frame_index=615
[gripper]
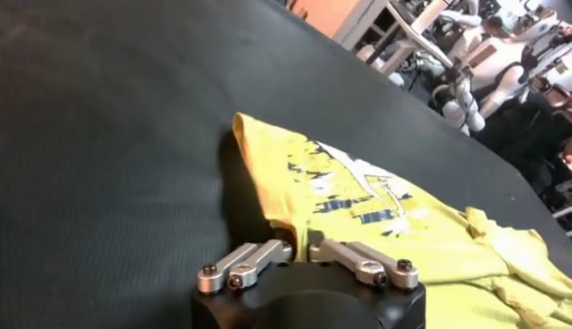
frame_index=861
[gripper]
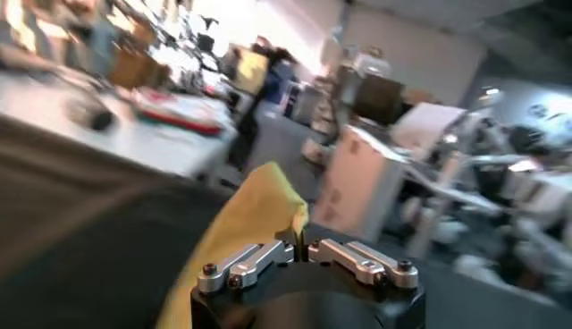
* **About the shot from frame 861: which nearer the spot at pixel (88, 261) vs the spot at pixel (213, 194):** The spot at pixel (88, 261)
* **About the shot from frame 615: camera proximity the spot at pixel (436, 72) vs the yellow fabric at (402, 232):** The yellow fabric at (402, 232)
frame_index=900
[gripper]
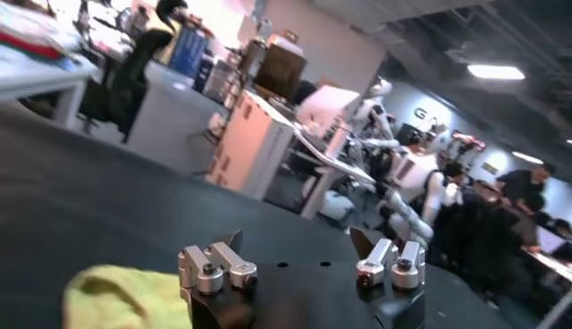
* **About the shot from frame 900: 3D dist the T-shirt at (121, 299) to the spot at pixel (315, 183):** 2.341 meters
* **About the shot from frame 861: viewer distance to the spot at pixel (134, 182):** 0.574 meters
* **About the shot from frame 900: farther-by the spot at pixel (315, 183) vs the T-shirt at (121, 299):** 2.305 meters
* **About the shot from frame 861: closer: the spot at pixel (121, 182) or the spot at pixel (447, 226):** The spot at pixel (121, 182)
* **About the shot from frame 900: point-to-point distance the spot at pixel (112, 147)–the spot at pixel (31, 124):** 0.113 meters
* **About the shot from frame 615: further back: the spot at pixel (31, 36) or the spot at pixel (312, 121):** The spot at pixel (312, 121)
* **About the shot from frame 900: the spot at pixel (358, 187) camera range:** 2.345 meters
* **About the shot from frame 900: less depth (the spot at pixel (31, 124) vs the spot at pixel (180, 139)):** The spot at pixel (31, 124)
